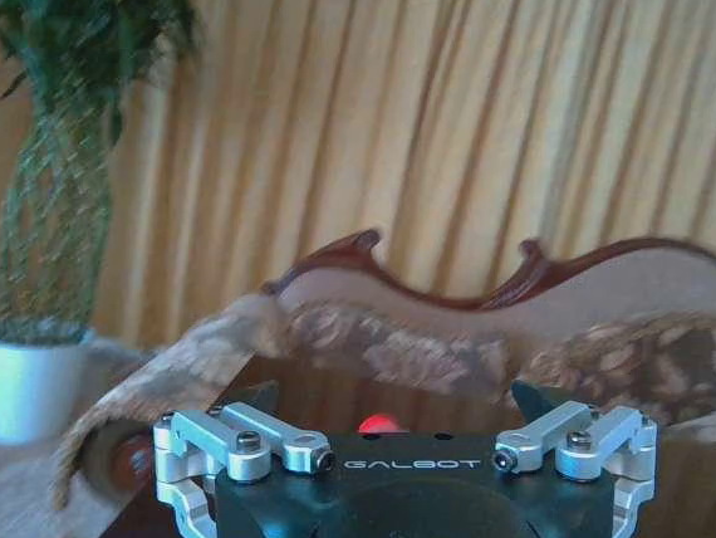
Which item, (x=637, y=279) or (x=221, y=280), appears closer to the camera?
(x=637, y=279)

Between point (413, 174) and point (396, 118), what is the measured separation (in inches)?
9.91

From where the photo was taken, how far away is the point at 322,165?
7.320 feet

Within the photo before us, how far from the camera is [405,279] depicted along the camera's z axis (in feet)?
7.512

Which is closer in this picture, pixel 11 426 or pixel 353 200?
pixel 11 426

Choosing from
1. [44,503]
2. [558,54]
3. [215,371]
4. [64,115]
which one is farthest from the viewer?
[558,54]

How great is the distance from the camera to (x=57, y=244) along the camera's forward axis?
1.718m

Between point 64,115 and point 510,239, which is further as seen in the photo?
point 510,239

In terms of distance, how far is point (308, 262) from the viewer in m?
1.731

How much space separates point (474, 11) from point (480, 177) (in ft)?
2.305

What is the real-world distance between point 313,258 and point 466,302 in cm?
56.2

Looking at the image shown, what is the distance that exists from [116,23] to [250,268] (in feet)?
3.704

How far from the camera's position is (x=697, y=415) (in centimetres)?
142.0

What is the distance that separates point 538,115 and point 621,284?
873 mm

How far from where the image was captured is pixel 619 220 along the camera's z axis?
2.240 meters

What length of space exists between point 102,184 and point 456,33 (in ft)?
5.059

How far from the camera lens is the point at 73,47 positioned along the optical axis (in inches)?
58.06

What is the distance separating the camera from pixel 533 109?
84.32 inches

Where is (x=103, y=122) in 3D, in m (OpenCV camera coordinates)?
(-0.868, -0.500, 1.710)

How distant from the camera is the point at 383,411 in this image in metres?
0.500

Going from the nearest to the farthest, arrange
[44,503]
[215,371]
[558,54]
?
[215,371]
[44,503]
[558,54]

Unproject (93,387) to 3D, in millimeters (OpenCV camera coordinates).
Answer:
(-1108, 498, 2087)

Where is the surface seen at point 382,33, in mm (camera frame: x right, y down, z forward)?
(106, -1016, 2140)
